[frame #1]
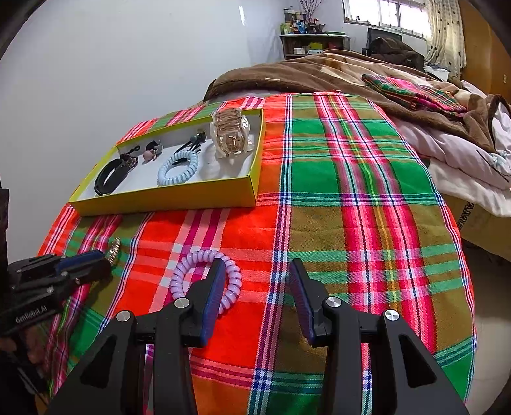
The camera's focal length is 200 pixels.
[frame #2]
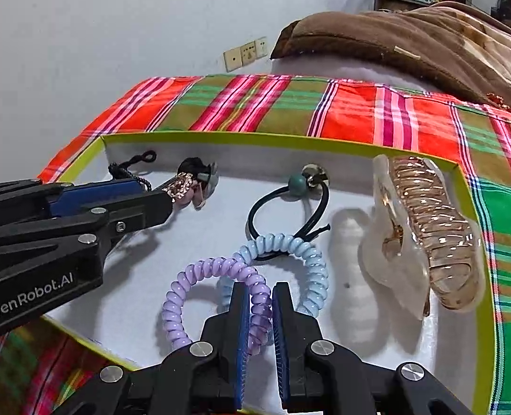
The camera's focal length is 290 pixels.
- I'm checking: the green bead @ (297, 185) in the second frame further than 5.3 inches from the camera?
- Yep.
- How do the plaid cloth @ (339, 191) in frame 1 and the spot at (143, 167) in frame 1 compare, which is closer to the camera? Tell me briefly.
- It looks like the plaid cloth @ (339, 191) in frame 1 is nearer.
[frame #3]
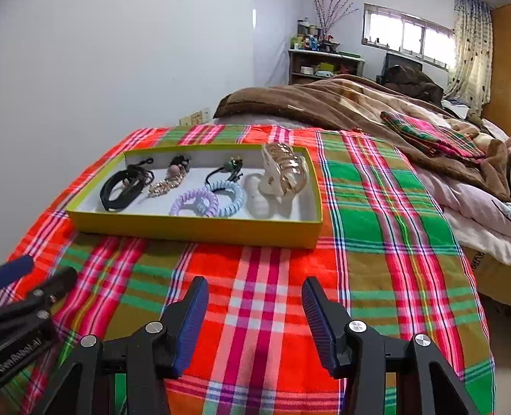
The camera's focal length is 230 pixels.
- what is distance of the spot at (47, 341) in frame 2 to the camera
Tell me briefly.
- Looks like 5.3 inches.
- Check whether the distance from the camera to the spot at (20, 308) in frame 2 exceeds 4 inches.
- Nope.
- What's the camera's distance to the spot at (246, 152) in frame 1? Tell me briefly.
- The spot at (246, 152) in frame 1 sits about 8.9 inches away.
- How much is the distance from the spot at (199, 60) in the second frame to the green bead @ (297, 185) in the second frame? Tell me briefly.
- About 37.6 inches apart.
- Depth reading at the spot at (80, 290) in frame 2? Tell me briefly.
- Roughly 3.3 inches.
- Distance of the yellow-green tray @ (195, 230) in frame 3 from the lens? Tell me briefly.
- Approximately 7.7 inches.
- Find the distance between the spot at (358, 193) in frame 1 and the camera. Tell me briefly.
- Looks like 6.3 inches.
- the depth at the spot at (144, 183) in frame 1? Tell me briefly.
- 9.0 inches from the camera.
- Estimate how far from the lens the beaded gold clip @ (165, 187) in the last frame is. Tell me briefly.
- 10.8 inches or so.
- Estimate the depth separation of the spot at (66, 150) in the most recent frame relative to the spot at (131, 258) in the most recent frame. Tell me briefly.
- About 18.1 inches.
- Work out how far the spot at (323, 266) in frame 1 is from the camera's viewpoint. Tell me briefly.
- The camera is 5.0 inches from the spot at (323, 266) in frame 1.
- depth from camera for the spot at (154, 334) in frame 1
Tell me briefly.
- Roughly 2.4 inches from the viewpoint.
